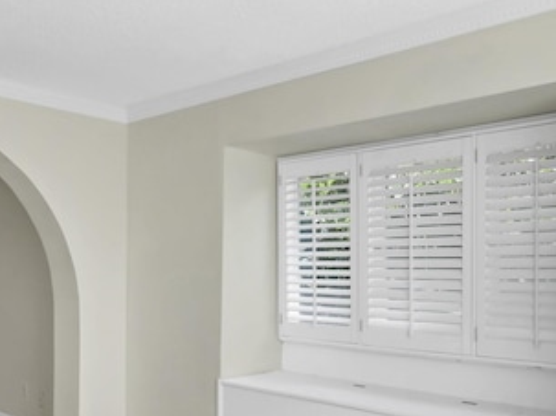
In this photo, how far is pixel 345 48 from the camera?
369 centimetres

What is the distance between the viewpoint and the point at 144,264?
4.58 meters

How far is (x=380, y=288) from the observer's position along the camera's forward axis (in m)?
4.00

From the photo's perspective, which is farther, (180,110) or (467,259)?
(180,110)

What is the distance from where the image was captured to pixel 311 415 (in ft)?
11.9

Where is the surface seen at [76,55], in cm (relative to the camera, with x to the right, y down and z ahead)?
(-116, -87, 358)

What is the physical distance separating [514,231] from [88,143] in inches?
111

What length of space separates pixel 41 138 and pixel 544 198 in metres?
3.06

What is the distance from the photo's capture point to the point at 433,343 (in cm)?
376

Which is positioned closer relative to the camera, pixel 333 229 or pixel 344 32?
pixel 344 32

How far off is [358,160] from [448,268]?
0.87 metres

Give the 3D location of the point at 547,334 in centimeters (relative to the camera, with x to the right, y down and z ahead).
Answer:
(133, 65, 343)

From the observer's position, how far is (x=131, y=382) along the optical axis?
4555 millimetres

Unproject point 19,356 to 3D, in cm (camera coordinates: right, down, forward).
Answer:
(-229, 131, 521)

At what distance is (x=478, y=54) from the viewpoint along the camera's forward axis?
3328 millimetres

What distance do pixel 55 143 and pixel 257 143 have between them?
1.42 metres

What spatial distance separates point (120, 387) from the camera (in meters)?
4.55

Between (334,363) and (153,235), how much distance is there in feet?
5.14

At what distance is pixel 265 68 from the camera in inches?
158

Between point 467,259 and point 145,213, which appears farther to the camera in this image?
point 145,213

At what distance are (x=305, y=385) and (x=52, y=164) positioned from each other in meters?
2.27
